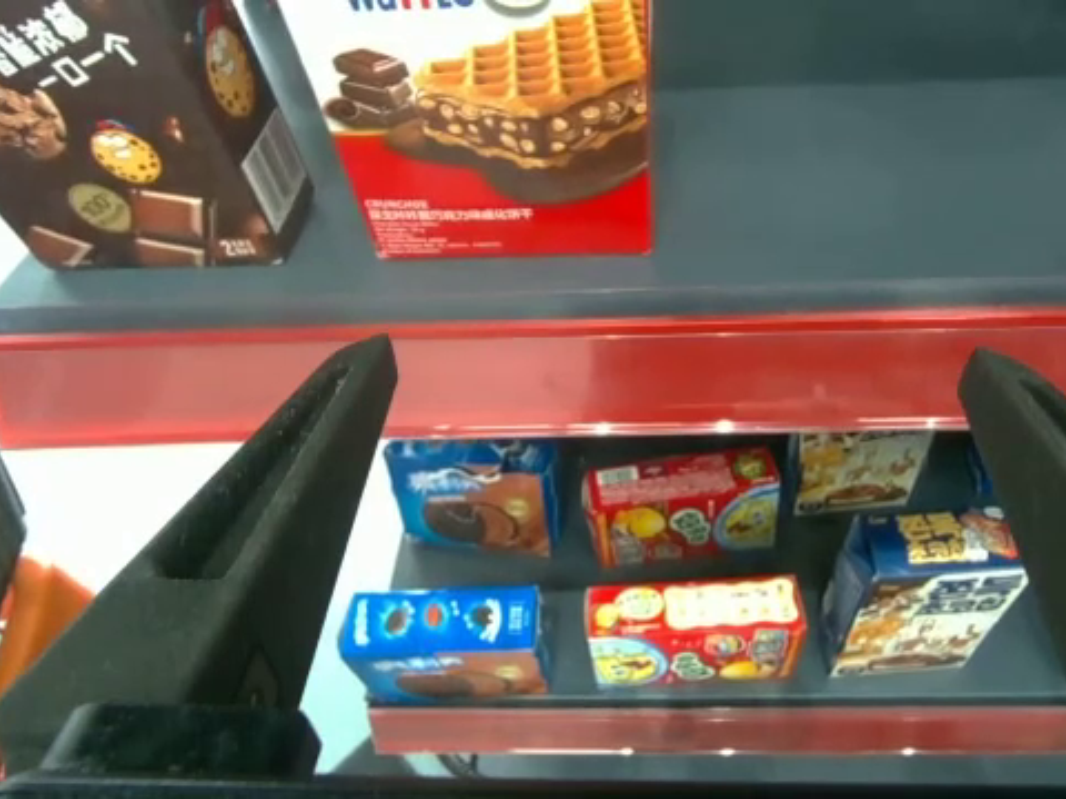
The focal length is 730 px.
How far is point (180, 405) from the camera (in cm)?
24.2
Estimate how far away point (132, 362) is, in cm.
23.6
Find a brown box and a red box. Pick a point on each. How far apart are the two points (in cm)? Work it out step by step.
Brown box: at (109, 123), depth ~ 21.2 cm
Red box: at (500, 112), depth ~ 20.9 cm
Gap across the image ~ 11.5 cm
Depth gap = 21.2 - 20.9 = 0.3 cm
Distance = sqrt(gap across the image**2 + depth gap**2) = sqrt(11.5**2 + 0.3**2) = 11.5 cm
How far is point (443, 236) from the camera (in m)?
0.241
